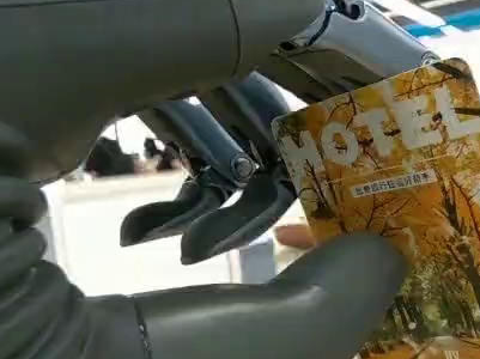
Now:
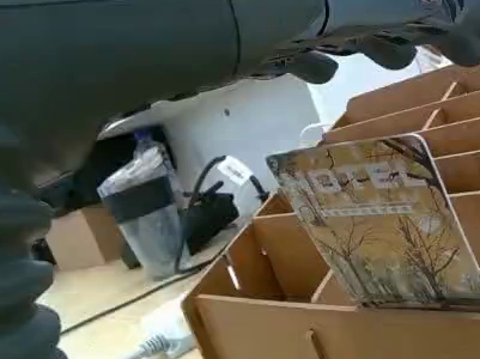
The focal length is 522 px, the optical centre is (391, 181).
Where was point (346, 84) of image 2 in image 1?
[97, 272]
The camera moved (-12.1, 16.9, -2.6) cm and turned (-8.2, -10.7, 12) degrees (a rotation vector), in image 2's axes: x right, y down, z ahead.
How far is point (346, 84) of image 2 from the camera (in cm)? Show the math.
Same point in image 1: (97, 272)
Lens distortion: small
With the camera's turn undone = (97, 272) rotated by (8.2, 10.7, -12) degrees = (233, 236)
Shift in y = 236 - 84 = 152 px
Pixels from centre = 236 - 181 = 55 px
Depth = (focal length · move down - pixels from centre · move ahead) / shift = (522 · 16.9 - 55 · (-2.6)) / 152 = (8821.8 - (-143)) / 152 = 8964.8 / 152 = 59.0 cm
